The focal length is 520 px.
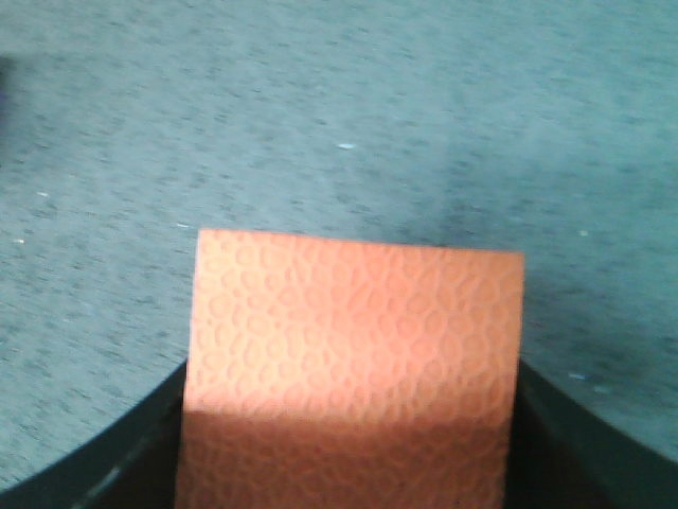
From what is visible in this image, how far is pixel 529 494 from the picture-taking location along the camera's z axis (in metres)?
0.062

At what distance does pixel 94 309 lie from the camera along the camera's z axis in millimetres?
252

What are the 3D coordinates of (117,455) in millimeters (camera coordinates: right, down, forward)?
(-30, 29, 71)

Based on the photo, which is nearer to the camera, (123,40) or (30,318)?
(30,318)

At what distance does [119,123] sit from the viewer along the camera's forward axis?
10.79 inches

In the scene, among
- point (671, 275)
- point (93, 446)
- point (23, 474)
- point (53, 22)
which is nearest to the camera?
point (93, 446)

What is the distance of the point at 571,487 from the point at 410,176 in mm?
184

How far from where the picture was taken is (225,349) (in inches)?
3.50

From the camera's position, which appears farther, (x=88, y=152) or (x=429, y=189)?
(x=88, y=152)

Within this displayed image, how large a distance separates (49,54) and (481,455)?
31.3 centimetres

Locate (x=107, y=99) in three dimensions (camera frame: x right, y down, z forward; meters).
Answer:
(-0.121, -0.076, 0.279)

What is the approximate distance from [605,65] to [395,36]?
0.317 feet

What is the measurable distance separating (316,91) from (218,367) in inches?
7.68

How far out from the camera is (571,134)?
232 mm

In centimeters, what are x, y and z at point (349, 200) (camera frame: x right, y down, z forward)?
(0.6, -1.9, 24.2)

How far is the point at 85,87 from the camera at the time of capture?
0.928ft

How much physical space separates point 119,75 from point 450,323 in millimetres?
256

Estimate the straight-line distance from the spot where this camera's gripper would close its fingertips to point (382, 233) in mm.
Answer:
126

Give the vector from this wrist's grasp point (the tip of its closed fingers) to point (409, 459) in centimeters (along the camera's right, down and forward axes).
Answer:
(0.9, 0.3, -3.1)

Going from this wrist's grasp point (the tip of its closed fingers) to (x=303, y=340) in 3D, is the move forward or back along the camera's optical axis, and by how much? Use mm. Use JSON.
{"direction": "back", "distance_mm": 28}

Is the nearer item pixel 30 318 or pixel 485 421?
pixel 485 421

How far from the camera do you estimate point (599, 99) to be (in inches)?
9.18

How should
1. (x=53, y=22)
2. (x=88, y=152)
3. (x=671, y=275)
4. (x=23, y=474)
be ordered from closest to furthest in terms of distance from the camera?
(x=671, y=275) < (x=23, y=474) < (x=88, y=152) < (x=53, y=22)

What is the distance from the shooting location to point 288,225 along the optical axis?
245 millimetres

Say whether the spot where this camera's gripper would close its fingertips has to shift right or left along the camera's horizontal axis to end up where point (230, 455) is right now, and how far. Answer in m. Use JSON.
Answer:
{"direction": "left", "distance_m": 0.018}

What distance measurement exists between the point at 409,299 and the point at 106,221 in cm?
21.5

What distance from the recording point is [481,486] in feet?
0.211
